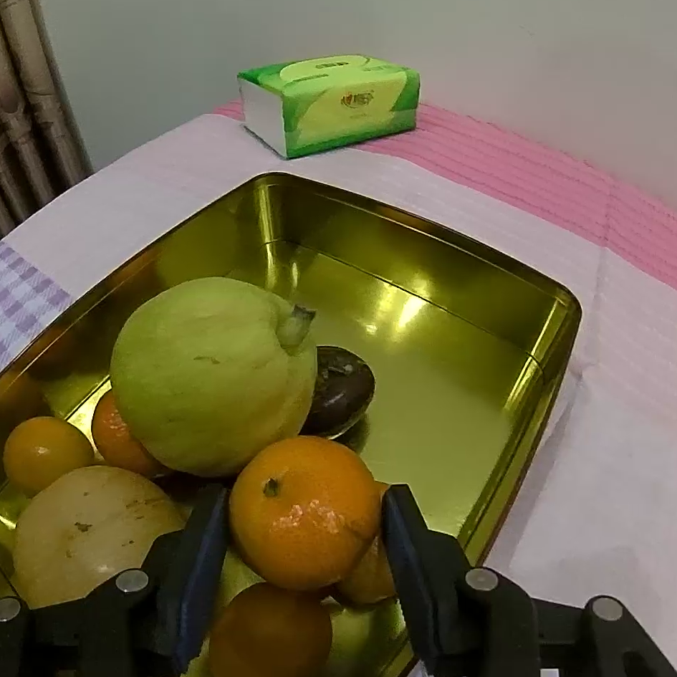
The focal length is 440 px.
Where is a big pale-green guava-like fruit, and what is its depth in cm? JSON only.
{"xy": [213, 365], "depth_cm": 10.9}
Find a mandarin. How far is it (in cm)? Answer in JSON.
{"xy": [305, 500], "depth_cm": 10.1}
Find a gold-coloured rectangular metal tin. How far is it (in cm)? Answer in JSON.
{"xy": [464, 335], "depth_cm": 20.3}
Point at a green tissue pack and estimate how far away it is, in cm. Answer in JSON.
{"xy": [309, 106], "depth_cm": 28.3}
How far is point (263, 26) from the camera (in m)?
0.407
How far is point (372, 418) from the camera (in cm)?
18.1
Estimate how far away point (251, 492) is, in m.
0.106
